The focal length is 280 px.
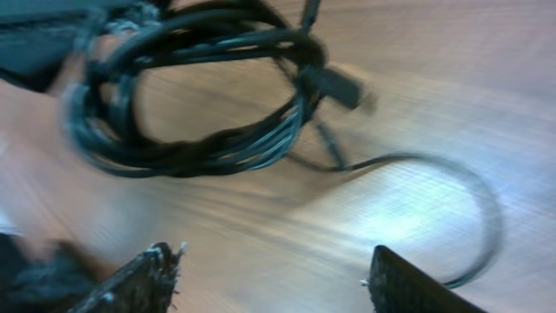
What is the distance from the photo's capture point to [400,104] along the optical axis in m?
0.277

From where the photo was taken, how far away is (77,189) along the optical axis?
0.469 meters

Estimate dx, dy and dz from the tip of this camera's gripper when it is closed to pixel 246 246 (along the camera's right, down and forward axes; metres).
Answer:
(-0.032, 0.065, 0.213)

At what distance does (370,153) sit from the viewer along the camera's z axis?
0.907 feet

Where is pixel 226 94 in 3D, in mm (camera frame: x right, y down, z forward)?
(-66, -82, 380)

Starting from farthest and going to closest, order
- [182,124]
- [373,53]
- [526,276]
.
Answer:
[182,124], [373,53], [526,276]

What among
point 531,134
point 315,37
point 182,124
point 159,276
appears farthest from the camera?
point 182,124

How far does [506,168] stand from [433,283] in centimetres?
21.9

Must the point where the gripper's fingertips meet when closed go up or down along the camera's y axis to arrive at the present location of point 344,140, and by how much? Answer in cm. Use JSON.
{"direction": "up", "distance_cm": 5.0}

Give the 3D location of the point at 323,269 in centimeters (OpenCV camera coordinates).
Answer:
(4.5, 10.9, 26.6)

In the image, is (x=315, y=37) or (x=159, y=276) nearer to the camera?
(x=159, y=276)

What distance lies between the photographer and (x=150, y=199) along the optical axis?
1.276 ft

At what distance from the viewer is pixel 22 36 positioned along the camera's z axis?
0.110m

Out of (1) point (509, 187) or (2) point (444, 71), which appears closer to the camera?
(1) point (509, 187)

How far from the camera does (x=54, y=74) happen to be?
0.424ft

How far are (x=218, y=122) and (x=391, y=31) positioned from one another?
0.756 ft

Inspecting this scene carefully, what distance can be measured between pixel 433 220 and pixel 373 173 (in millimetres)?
64

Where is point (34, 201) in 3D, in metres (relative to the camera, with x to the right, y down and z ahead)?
(-0.448, 0.086, 0.518)

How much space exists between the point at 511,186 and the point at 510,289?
7.7cm

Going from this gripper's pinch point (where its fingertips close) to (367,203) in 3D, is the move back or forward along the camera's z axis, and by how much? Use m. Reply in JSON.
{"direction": "forward", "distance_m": 0.171}

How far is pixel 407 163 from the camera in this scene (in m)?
0.260

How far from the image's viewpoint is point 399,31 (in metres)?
0.298

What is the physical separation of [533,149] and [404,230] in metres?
0.119

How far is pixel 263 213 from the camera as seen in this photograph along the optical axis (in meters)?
0.309

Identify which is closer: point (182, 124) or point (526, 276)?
point (526, 276)

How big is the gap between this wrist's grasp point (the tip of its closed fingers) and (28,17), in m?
0.130

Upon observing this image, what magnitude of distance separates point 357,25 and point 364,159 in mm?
160
